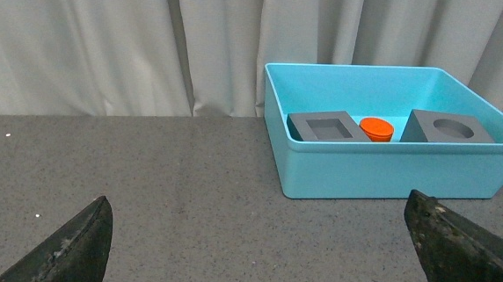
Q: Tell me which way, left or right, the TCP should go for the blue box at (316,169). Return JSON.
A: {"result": "right"}
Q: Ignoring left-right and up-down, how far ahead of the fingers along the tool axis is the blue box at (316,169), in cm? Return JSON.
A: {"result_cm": 28.8}
